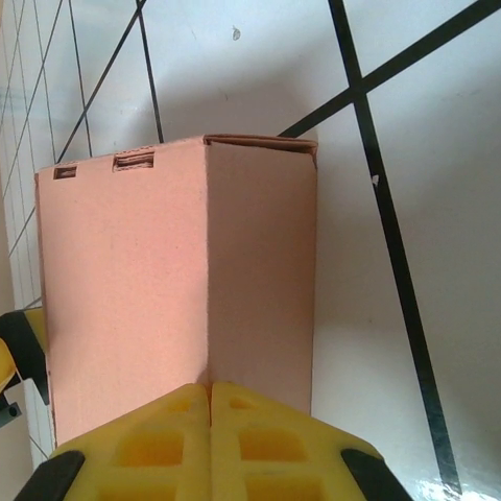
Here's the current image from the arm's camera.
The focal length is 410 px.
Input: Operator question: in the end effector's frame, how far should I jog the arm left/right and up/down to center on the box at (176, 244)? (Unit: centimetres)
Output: left: 0.8, up: 2.8
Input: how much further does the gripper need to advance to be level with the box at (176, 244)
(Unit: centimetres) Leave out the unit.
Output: 2.7
